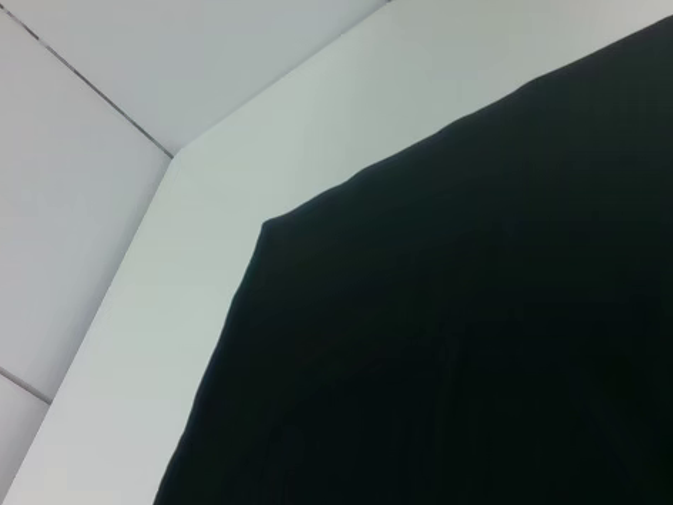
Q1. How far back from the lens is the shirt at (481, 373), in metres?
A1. Roughly 0.469 metres from the viewpoint.

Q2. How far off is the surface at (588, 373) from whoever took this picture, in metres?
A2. 0.417 metres from the camera.

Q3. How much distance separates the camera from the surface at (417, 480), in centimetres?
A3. Depth: 45.0 centimetres.

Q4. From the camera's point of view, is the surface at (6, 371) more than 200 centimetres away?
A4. No.

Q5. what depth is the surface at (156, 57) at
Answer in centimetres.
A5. 108.5 centimetres or so.

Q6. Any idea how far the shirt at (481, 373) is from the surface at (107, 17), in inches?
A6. About 30.1 inches apart.

